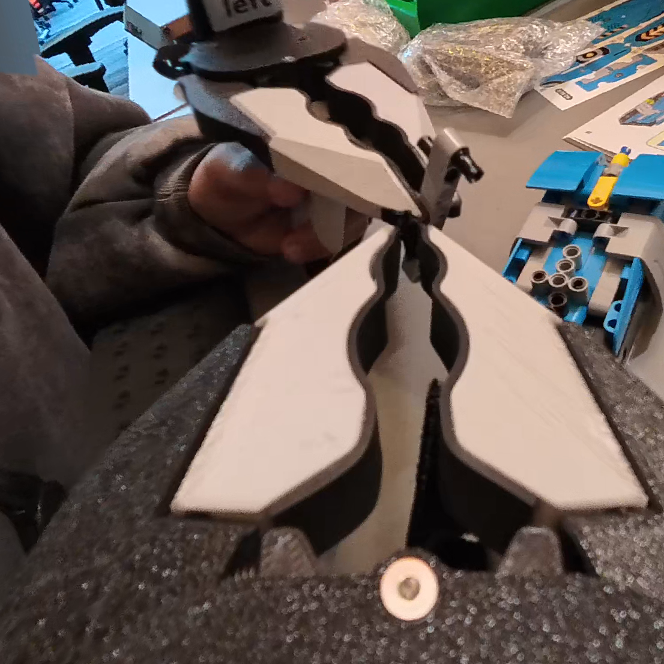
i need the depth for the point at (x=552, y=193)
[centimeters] Depth: 20.9 centimeters.
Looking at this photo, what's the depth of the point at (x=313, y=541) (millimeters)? About 76 millimeters from the camera.
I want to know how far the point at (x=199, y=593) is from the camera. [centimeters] The depth is 5.8 centimeters.
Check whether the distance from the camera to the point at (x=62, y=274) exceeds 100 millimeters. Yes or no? yes
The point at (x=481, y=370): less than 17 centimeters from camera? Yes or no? yes
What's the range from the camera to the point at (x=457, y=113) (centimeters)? Roughly 37.3 centimeters.
